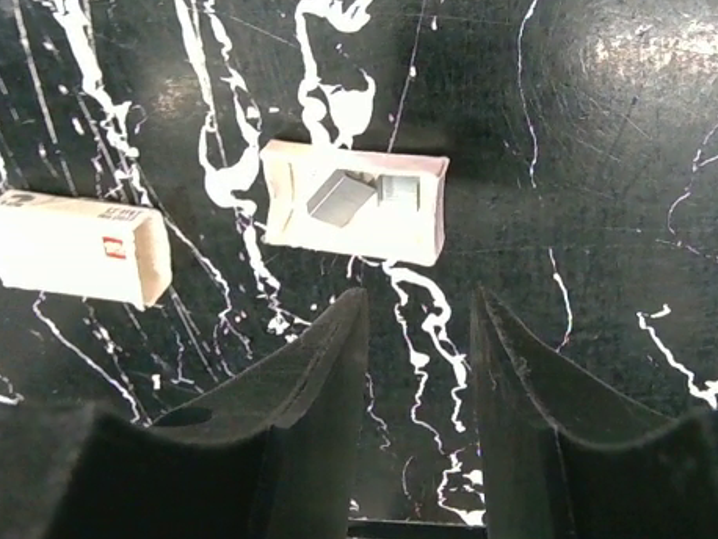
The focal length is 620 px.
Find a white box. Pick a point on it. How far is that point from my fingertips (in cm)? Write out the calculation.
Where the fingertips would meet: pixel (417, 305), depth: about 14.9 cm
White box: pixel (58, 245), depth: about 19.8 cm
Forward = object depth - fingertip depth = 19.8 - 14.9 = 4.9 cm
Right of the fingertips: about -11.7 cm
Down from the fingertips: about -1.3 cm
Straight-line distance = sqrt(forward^2 + right^2 + down^2) = sqrt(4.9^2 + (-11.7)^2 + (-1.3)^2) = 12.8 cm
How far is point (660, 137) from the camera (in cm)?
17.1
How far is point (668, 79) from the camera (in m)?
0.162
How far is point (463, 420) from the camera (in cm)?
24.2
